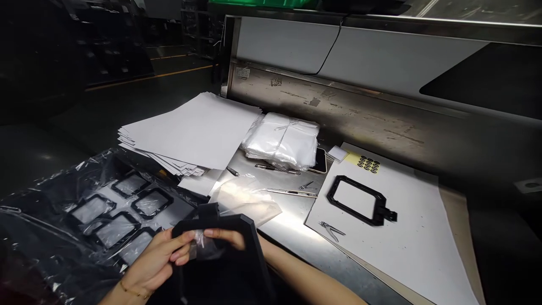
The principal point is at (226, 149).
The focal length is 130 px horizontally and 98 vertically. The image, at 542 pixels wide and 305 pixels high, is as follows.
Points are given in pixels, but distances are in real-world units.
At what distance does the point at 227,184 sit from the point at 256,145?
0.190 meters

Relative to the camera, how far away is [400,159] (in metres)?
0.523

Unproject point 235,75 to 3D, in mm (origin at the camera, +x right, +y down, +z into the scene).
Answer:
(41, -452, 614)

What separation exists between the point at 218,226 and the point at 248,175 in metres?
0.233

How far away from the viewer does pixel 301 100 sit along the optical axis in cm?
54.3

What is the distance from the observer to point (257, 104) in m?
0.660

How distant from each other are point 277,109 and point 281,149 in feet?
1.101

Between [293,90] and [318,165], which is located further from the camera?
[293,90]

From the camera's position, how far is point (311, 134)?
0.480 meters

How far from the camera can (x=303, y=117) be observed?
0.600m

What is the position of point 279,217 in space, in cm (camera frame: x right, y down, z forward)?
(13.7, 23.4, 34.5)

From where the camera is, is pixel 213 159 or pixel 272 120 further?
pixel 272 120

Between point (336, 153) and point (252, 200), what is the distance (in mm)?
424

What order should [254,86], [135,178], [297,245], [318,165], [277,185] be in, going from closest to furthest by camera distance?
[297,245] → [277,185] → [318,165] → [254,86] → [135,178]

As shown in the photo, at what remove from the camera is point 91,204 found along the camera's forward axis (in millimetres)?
615

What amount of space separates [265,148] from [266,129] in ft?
0.367

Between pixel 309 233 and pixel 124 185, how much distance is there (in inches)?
31.58

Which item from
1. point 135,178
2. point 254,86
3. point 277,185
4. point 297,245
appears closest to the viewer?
point 297,245

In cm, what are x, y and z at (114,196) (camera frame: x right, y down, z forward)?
(-54.8, 30.1, 65.1)

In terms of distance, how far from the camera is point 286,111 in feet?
2.052

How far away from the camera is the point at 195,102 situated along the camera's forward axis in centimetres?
66.0

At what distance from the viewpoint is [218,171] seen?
0.424 m

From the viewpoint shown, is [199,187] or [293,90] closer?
[199,187]
